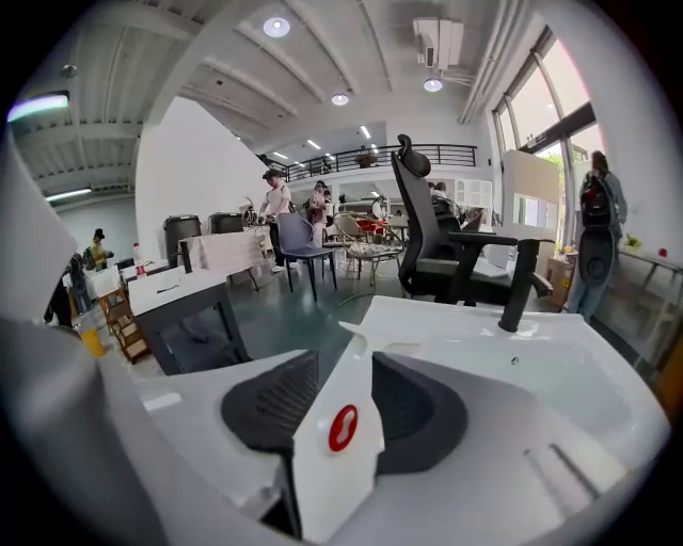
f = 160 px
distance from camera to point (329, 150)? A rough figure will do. 561 cm
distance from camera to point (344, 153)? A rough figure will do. 528 cm
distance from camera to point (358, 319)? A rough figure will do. 116 cm
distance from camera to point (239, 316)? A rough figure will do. 117 cm
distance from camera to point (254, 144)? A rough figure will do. 496 cm
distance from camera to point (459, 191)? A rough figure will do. 317 cm
